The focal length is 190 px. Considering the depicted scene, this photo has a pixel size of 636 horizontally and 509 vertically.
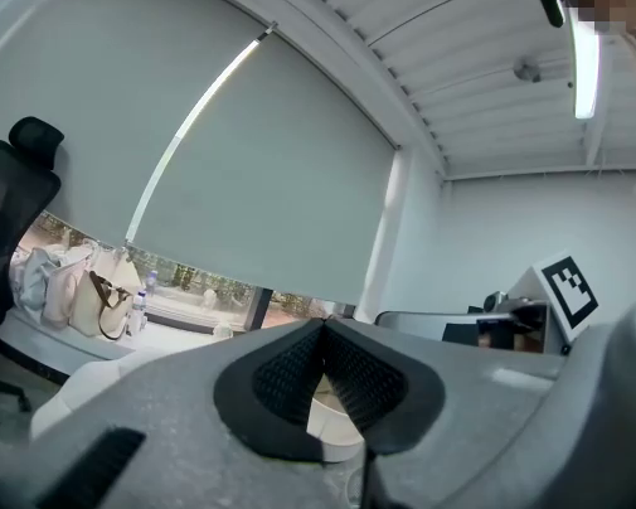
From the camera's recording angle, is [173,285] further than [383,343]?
Yes

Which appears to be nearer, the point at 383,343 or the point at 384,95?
the point at 383,343

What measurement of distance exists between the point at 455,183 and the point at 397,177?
49.61 inches

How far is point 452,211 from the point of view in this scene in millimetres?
2280

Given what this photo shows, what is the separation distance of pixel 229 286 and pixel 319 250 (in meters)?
0.77

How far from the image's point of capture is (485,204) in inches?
76.88

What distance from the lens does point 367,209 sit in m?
1.72

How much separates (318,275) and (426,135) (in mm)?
2023

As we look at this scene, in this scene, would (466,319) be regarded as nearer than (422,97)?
Yes

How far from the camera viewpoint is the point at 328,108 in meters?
1.29

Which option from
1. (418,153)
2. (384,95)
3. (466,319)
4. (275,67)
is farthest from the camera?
(418,153)

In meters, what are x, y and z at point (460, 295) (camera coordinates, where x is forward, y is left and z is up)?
(1.984, -1.692, -0.541)

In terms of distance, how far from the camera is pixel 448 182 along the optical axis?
2371mm

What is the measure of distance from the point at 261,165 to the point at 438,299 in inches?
95.80

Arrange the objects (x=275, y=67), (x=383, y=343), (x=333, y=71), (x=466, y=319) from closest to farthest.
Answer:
(x=383, y=343)
(x=466, y=319)
(x=275, y=67)
(x=333, y=71)

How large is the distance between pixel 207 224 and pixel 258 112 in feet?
2.56

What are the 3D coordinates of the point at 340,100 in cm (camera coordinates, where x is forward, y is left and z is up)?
(135.3, -20.1, 136.3)

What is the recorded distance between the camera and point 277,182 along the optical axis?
1.15 metres

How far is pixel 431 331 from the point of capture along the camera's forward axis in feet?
0.40

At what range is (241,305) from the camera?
1.42m

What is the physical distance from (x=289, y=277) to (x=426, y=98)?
2227 millimetres

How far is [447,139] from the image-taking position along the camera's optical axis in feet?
6.10

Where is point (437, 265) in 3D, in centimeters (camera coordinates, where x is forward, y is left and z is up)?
(227.4, -156.3, -17.8)
